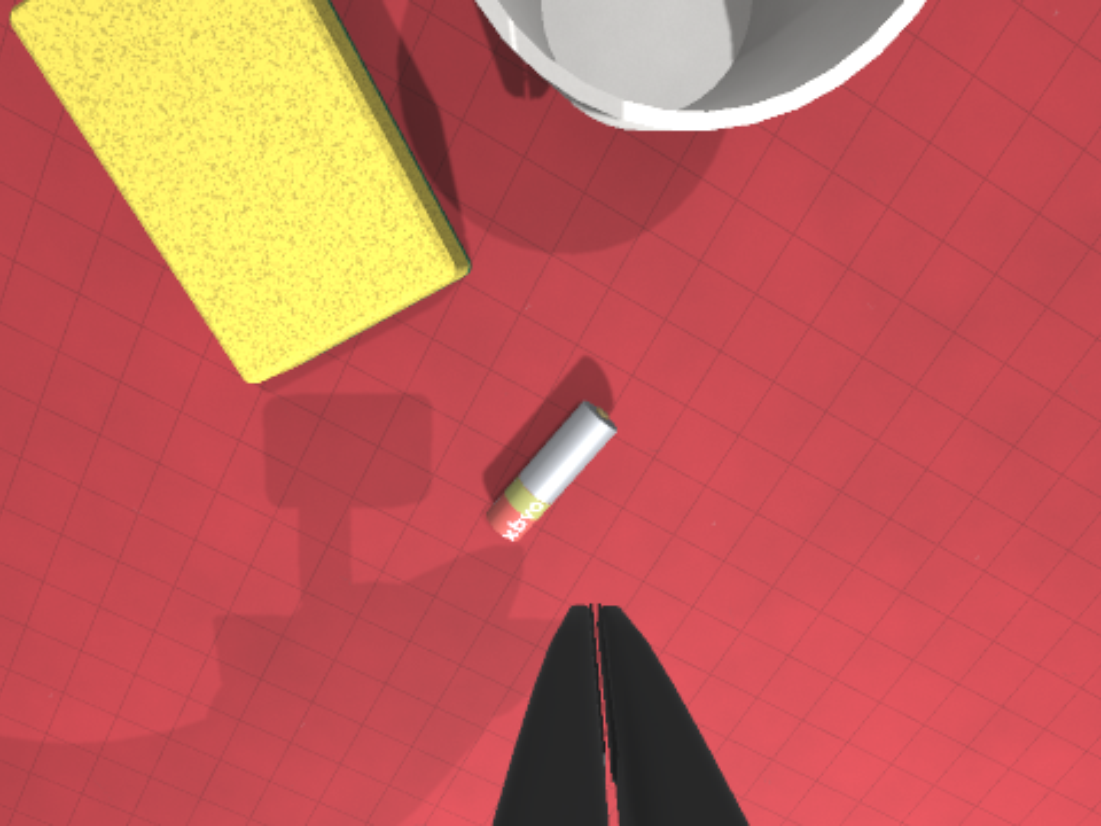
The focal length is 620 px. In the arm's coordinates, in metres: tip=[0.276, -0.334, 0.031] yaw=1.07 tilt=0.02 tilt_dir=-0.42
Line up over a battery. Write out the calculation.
Battery: at (551, 471)
Spot straight below the gripper: (581, 469)
Gap right in the picture ≈ -0.010 m
Gap up in the picture ≈ 0.005 m
Picture right, in the arm's axes = (cos(yaw), sin(yaw)) = (cos(1.07), sin(1.07)) = (0.480, 0.877)
Picture up, in the arm's axes = (-sin(yaw), cos(yaw)) = (-0.877, 0.480)
Move = gap right * picture right + gap up * picture up = -0.010 * (0.480, 0.877) + 0.005 * (-0.877, 0.480) = (-0.009, -0.006) m
New position = tip + move = (0.276, -0.334) + (-0.009, -0.006) = (0.267, -0.340) m
Length of the move = sqrt((-0.009)^2 + (-0.006)^2) = 0.011 m
Lined up before moving (within 0.02 m)? 0.011 < 0.02, so yes
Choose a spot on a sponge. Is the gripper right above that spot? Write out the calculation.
Sponge: at (253, 164)
Spot straight below the gripper: (581, 469)
Gap right in the picture ≈ -0.084 m
Gap up in the picture ≈ 0.091 m
Picture right, in the arm's axes = (cos(yaw), sin(yaw)) = (cos(1.07), sin(1.07)) = (0.480, 0.877)
Picture up, in the arm's axes = (-sin(yaw), cos(yaw)) = (-0.877, 0.480)
Move = gap right * picture right + gap up * picture up = -0.084 * (0.480, 0.877) + 0.091 * (-0.877, 0.480) = (-0.120, -0.030) m
New position = tip + move = (0.276, -0.334) + (-0.120, -0.030) = (0.156, -0.364) m
Length of the move = sqrt((-0.120)^2 + (-0.030)^2) = 0.124 m
Lined up (within 0.02 m)? 0.124 >= 0.02, so no
